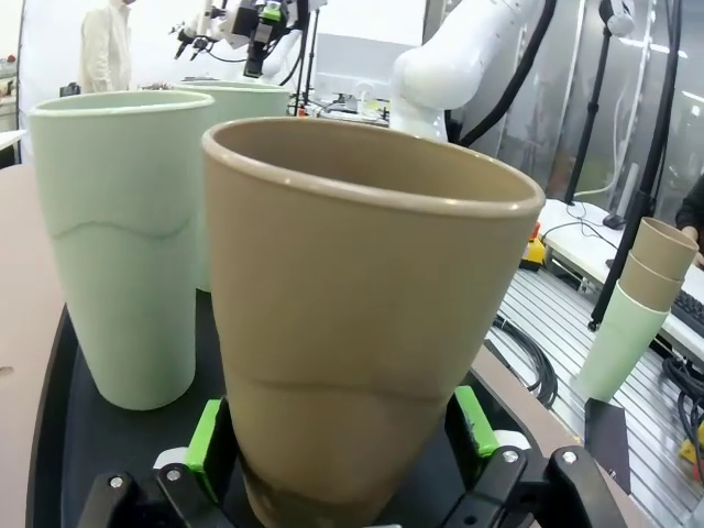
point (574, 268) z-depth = 77.7 centimeters
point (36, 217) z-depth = 38.8 centimeters
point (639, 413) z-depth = 43.2 centimeters
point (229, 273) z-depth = 7.4 centimeters
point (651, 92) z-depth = 180.6 centimeters
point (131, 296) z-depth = 15.4 centimeters
